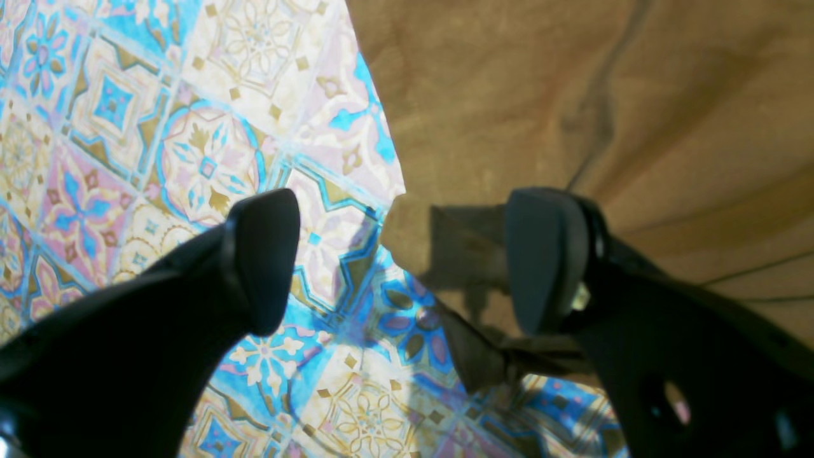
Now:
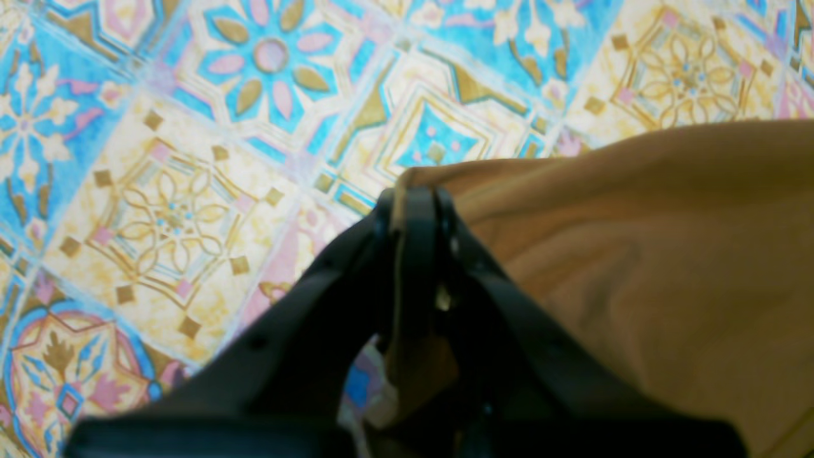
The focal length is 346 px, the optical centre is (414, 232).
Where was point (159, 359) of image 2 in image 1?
[258, 135]
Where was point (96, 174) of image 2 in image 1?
[207, 9]
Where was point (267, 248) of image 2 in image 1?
[320, 50]
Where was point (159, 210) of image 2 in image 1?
[248, 30]
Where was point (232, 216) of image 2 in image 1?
[295, 28]
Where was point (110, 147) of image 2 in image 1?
out of view
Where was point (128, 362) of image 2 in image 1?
[240, 139]
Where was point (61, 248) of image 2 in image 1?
[192, 65]
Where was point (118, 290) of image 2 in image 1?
[229, 90]
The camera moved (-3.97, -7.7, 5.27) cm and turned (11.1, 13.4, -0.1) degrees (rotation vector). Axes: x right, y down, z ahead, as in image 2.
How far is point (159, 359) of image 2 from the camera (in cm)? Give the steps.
In image 1: (258, 135)
Lens distortion: small
Without the rotation = (258, 135) rotated by (-11.1, -13.4, 0.1) degrees = (156, 195)
Disparity in y = 195 - 359 = -164 px
Pixels from centre = 195 - 232 = -37 px
Depth = (focal length × move down - pixels from centre × move ahead) / disparity = (346 × (-7.7) - (-37) × 5.27) / (-164) = (-2664.2 - (-194.99)) / (-164) = -2469.21 / (-164) = 15.1 cm
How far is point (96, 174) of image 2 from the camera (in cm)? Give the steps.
In image 1: (207, 9)
Lens distortion: small
Without the rotation = (207, 9) rotated by (-11.1, -13.4, 0.1) degrees = (110, 64)
Disparity in y = 64 - 174 = -110 px
Pixels from centre = 64 - 232 = -168 px
Depth = (focal length × move down - pixels from centre × move ahead) / disparity = (346 × (-7.7) - (-168) × 5.27) / (-110) = (-2664.2 - (-885.36)) / (-110) = -1778.84 / (-110) = 16.2 cm
